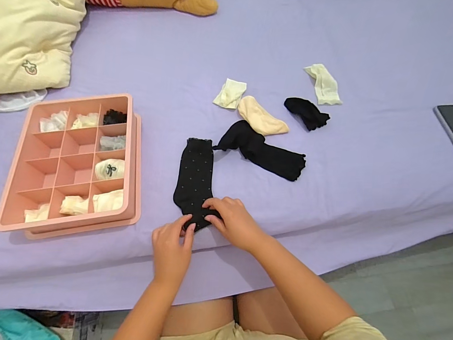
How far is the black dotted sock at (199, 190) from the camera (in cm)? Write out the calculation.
Opposite edges: (189, 138), (199, 230)
Actual size ≈ 21.0 cm
Size in the image = √((199 − 189)² + (230 − 138)²) = 93 px
Focal length ≈ 230 px
Depth = focal length × actual size / size in the image = 230 × 21.0 / 93 = 51.9 cm
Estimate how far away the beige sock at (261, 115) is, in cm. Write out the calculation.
Opposite edges: (242, 98), (285, 133)
Actual size ≈ 14.6 cm
Size in the image = √((285 − 242)² + (133 − 98)²) = 55 px
Depth = focal length × actual size / size in the image = 230 × 14.6 / 55 = 61.1 cm
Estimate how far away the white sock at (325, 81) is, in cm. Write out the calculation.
Opposite edges: (315, 64), (332, 105)
Actual size ≈ 12.9 cm
Size in the image = √((332 − 315)² + (105 − 64)²) = 44 px
Depth = focal length × actual size / size in the image = 230 × 12.9 / 44 = 67.4 cm
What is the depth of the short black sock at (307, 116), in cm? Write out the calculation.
Opposite edges: (291, 97), (321, 127)
Actual size ≈ 11.4 cm
Size in the image = √((321 − 291)² + (127 − 97)²) = 42 px
Depth = focal length × actual size / size in the image = 230 × 11.4 / 42 = 62.4 cm
